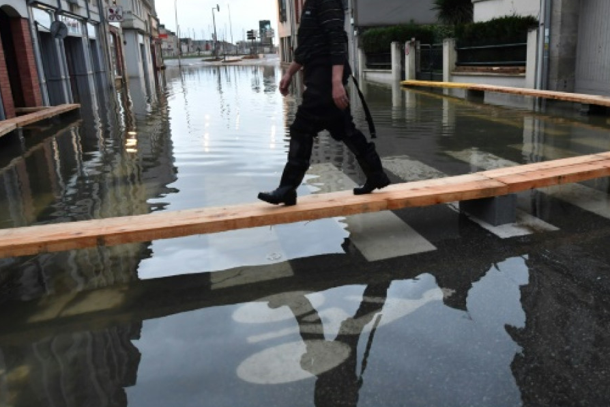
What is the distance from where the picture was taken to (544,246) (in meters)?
3.73

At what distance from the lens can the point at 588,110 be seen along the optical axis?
33.4 feet

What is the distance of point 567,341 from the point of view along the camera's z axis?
256 centimetres

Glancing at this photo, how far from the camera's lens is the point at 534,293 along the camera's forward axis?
3.07m

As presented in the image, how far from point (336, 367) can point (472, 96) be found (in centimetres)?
1356

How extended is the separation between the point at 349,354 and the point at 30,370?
60.1 inches

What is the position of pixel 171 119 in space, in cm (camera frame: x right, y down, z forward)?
(-302, -194, 1244)

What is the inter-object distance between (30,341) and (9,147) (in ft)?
25.7

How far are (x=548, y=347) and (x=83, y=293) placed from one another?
2763mm

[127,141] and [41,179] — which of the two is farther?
[127,141]

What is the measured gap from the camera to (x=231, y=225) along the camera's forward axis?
360 cm

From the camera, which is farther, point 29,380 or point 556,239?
point 556,239

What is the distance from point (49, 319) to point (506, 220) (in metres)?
3.28

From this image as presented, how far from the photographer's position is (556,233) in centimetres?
397

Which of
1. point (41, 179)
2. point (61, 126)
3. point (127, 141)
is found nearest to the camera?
point (41, 179)

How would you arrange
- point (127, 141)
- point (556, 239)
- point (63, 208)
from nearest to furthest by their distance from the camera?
point (556, 239)
point (63, 208)
point (127, 141)

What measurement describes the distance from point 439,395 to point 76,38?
22.5m

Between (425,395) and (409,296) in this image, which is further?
(409,296)

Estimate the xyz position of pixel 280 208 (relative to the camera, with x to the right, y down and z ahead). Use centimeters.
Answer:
(-16, 3, 374)

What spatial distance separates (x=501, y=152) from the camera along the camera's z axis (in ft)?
23.1

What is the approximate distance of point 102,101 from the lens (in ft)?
60.0

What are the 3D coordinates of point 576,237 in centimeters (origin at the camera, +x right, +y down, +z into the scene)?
(206, 26, 386)

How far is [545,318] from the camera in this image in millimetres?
2791
